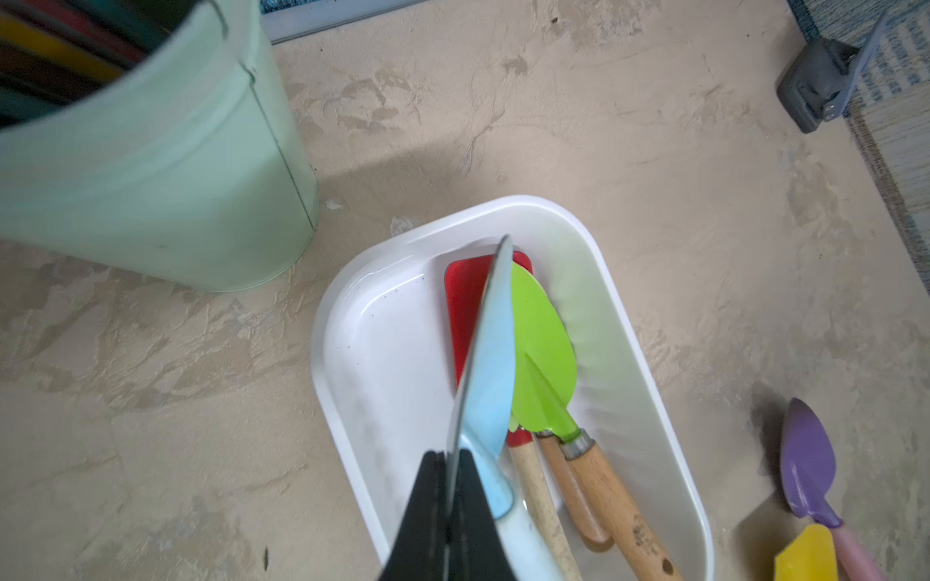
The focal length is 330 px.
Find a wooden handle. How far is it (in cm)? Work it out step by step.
Position in the image: (644, 551)
Edges: (609, 530), (639, 511)
Span in pixels = sqrt((639 - 609)**2 + (530 - 511)**2) = 36 px
True span ~ 2.0 cm
Depth = focal length * true span / span in pixels = 330 * 2.0 / 36 = 18.3 cm
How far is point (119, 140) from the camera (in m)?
0.063
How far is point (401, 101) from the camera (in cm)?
23.6
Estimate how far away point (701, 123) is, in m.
0.315
